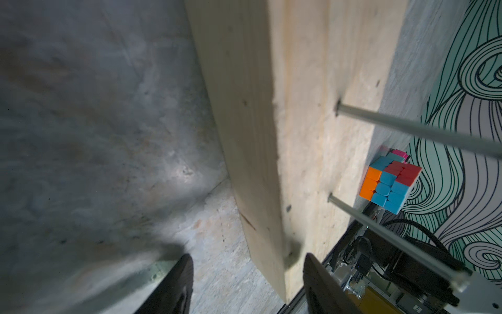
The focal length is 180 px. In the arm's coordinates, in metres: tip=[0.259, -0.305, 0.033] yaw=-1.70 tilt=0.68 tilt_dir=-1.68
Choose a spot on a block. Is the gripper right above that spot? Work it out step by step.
Block: at (382, 189)
Going straight down, the gripper lands at: (225, 233)
Gap right in the picture: about 0.260 m
Gap up in the picture: about -0.070 m, after correcting for the viewing angle (in raw pixels, the point is above the landing spot)
Picture right, in the arm's axes = (cos(yaw), sin(yaw)) = (cos(-1.70), sin(-1.70)) = (-0.129, -0.992)
Picture up, in the arm's axes = (-sin(yaw), cos(yaw)) = (0.992, -0.129)
Move = gap right * picture right + gap up * picture up = 0.260 * (-0.129, -0.992) + (-0.070) * (0.992, -0.129) = (-0.103, -0.249) m
Target = tip + move = (0.259, -0.305) + (-0.103, -0.249) = (0.156, -0.554) m
Distance to move = sqrt((-0.103)^2 + (-0.249)^2) = 0.269 m
Lined up (within 0.02 m)? 0.269 >= 0.02, so no
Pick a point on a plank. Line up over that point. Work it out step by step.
Plank: at (288, 56)
Going straight down, the gripper lands at: (225, 233)
Gap right in the picture: about -0.003 m
Gap up in the picture: about 0.089 m
Picture right, in the arm's axes = (cos(yaw), sin(yaw)) = (cos(-1.70), sin(-1.70)) = (-0.129, -0.992)
Picture up, in the arm's axes = (-sin(yaw), cos(yaw)) = (0.992, -0.129)
Move = gap right * picture right + gap up * picture up = -0.003 * (-0.129, -0.992) + 0.089 * (0.992, -0.129) = (0.089, -0.009) m
Target = tip + move = (0.259, -0.305) + (0.089, -0.009) = (0.348, -0.314) m
Distance to move = sqrt(0.089^2 + (-0.009)^2) = 0.089 m
Lined up already (within 0.02 m)? 0.089 >= 0.02, so no
